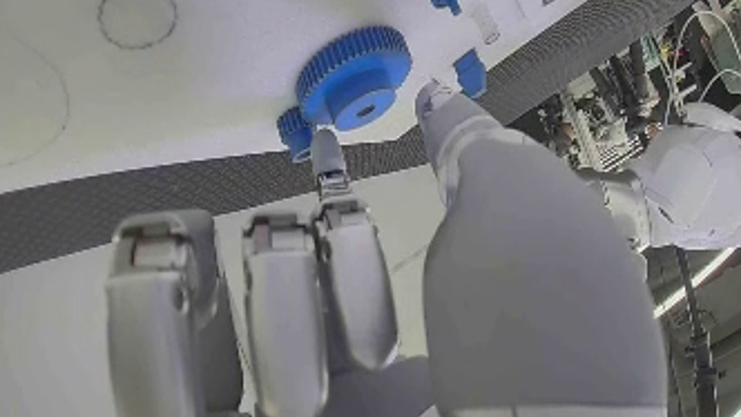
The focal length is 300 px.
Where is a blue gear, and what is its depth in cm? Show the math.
Position in the image: (358, 74)
Endpoints: (299, 107), (409, 52)
Size in the image = √((409 - 299)² + (107 - 52)²) = 123 px
True size ≈ 5.8 cm
Distance = focal length · true size / size in the image = 300 · 5.8 / 123 = 14.1 cm
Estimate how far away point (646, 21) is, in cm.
36.3
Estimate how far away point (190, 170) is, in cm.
16.3
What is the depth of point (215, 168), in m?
0.180
